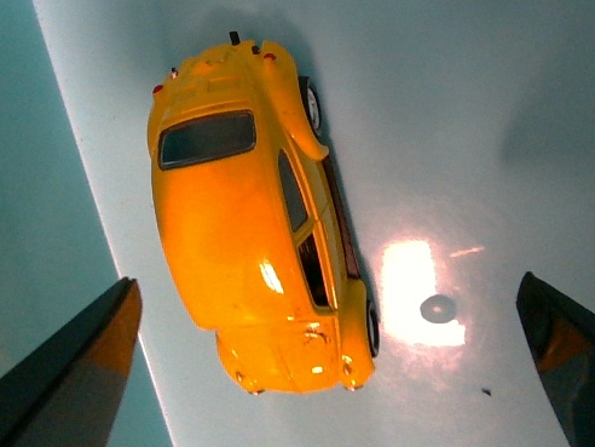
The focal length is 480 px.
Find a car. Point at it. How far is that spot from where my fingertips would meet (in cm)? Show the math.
Where the fingertips would meet: at (320, 282), depth ≈ 10.2 cm
Car: at (255, 234), depth ≈ 10.7 cm
Ahead = object depth − fingertip depth = 10.7 − 10.2 = 0.5 cm
Right of the fingertips ≈ -1.4 cm
Down from the fingertips ≈ -0.9 cm
Distance = √(ahead² + right² + down²) = √(0.5² + (-1.4)² + (-0.9)²) = 1.7 cm
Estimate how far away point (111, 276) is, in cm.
16.4
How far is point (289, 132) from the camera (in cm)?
11.6
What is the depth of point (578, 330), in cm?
8.2
